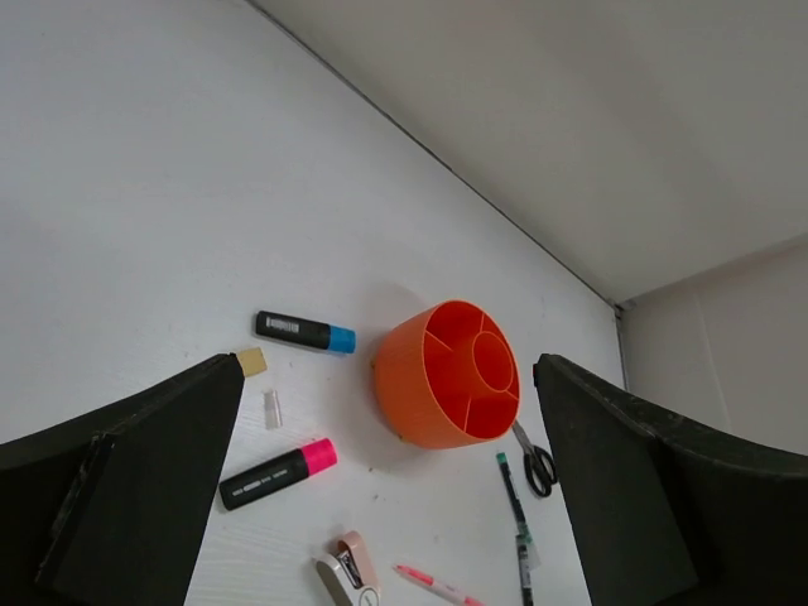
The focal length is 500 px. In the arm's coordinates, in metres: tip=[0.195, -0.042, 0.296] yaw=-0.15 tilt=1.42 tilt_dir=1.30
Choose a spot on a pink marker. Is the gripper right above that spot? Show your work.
Pink marker: at (431, 583)
Going straight down, the gripper lands at: (129, 481)
Error right in the picture: about 0.294 m
Error up in the picture: about -0.067 m
Picture right, in the arm's axes = (cos(yaw), sin(yaw)) = (cos(-0.15), sin(-0.15)) = (0.989, -0.149)
Picture up, in the arm's axes = (-sin(yaw), cos(yaw)) = (0.149, 0.989)
Move = error right * picture right + error up * picture up = 0.294 * (0.989, -0.149) + (-0.067) * (0.149, 0.989) = (0.281, -0.110) m
Goal = tip + move = (0.195, -0.042) + (0.281, -0.110) = (0.476, -0.152) m
Length of the move = sqrt(0.281^2 + (-0.110)^2) = 0.302 m
Lined up (within 0.02 m)? 0.302 >= 0.02, so no
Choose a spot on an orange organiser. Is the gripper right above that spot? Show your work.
Orange organiser: at (447, 378)
Going straight down, the gripper lands at: (129, 481)
Error right in the picture: about 0.243 m
Error up in the picture: about 0.114 m
Picture right, in the arm's axes = (cos(yaw), sin(yaw)) = (cos(-0.15), sin(-0.15)) = (0.989, -0.149)
Picture up, in the arm's axes = (-sin(yaw), cos(yaw)) = (0.149, 0.989)
Move = error right * picture right + error up * picture up = 0.243 * (0.989, -0.149) + 0.114 * (0.149, 0.989) = (0.257, 0.077) m
Goal = tip + move = (0.195, -0.042) + (0.257, 0.077) = (0.452, 0.035) m
Length of the move = sqrt(0.257^2 + 0.077^2) = 0.268 m
Lined up (within 0.02 m)? 0.268 >= 0.02, so no
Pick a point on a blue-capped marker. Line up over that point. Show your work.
Blue-capped marker: at (291, 328)
Going straight down, the gripper lands at: (129, 481)
Error right in the picture: about 0.103 m
Error up in the picture: about 0.147 m
Picture right, in the arm's axes = (cos(yaw), sin(yaw)) = (cos(-0.15), sin(-0.15)) = (0.989, -0.149)
Picture up, in the arm's axes = (-sin(yaw), cos(yaw)) = (0.149, 0.989)
Move = error right * picture right + error up * picture up = 0.103 * (0.989, -0.149) + 0.147 * (0.149, 0.989) = (0.124, 0.130) m
Goal = tip + move = (0.195, -0.042) + (0.124, 0.130) = (0.319, 0.088) m
Length of the move = sqrt(0.124^2 + 0.130^2) = 0.180 m
Lined up to begin with (within 0.02 m)? 0.180 >= 0.02, so no
